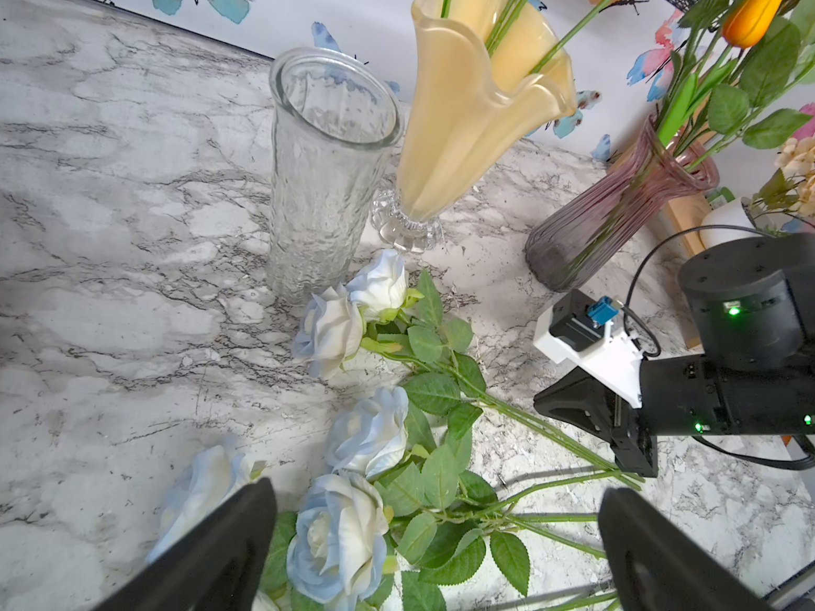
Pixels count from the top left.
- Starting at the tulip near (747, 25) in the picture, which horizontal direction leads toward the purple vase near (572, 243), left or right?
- Left
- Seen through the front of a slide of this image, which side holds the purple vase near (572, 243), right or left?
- Right
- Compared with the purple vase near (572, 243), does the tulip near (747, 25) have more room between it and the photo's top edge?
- No
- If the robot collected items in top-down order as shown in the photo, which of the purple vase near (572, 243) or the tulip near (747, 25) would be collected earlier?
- The tulip
